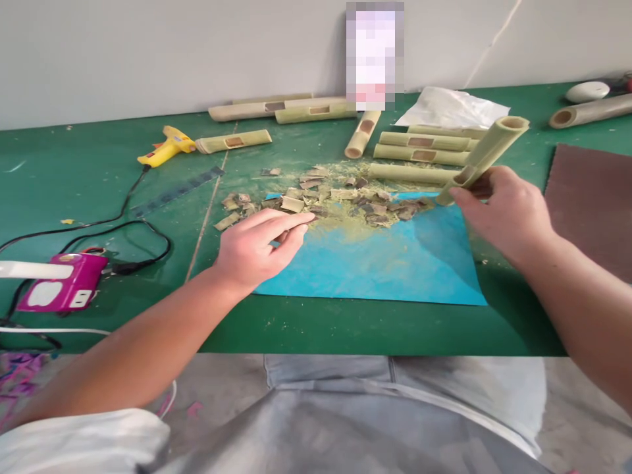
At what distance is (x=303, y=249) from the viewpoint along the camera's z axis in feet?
1.003

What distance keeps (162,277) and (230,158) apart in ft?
0.970

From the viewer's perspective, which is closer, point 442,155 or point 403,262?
point 403,262

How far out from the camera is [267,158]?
0.405 meters

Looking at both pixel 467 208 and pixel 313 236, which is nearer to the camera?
pixel 467 208

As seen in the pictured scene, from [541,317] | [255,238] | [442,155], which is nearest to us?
[255,238]

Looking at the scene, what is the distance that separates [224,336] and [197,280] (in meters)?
0.104

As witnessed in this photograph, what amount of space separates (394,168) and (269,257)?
0.253 m

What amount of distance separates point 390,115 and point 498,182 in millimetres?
317

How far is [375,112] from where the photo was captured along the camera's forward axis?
1.291 ft

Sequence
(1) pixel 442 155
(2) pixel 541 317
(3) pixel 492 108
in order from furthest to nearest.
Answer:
(3) pixel 492 108 → (1) pixel 442 155 → (2) pixel 541 317

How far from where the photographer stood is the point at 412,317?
241mm

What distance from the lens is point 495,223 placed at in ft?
0.699

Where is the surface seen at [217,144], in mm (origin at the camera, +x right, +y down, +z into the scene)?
(-181, -228, 409)

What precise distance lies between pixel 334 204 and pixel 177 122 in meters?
0.480

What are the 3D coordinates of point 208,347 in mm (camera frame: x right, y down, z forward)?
(-128, 175, 266)

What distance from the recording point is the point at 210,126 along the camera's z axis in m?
0.482

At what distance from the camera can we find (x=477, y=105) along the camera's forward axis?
374 millimetres

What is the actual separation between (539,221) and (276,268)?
10.65 inches

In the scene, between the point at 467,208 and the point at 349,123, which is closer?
the point at 467,208

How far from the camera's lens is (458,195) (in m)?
0.254

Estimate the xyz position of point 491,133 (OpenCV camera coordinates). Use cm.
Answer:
(16.1, -12.6, 18.6)

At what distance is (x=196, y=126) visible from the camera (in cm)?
49.1
